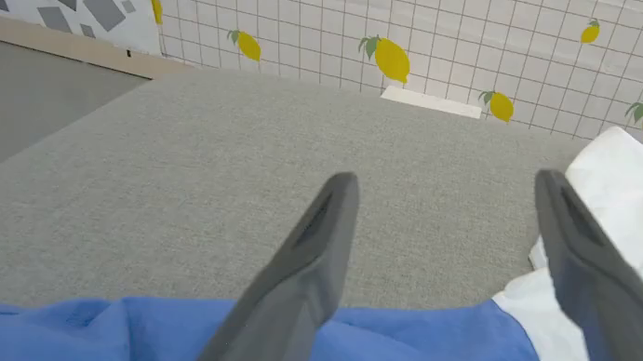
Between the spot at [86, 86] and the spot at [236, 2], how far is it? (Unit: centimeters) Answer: 45.8 cm
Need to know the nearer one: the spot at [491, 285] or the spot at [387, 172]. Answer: the spot at [491, 285]
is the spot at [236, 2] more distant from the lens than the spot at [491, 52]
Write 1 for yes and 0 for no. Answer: 1
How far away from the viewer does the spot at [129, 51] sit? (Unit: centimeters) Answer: 125.0 cm
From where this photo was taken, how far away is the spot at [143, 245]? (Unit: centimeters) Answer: 31.1 cm
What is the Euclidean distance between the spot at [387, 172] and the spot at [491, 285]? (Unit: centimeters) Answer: 13.1 cm
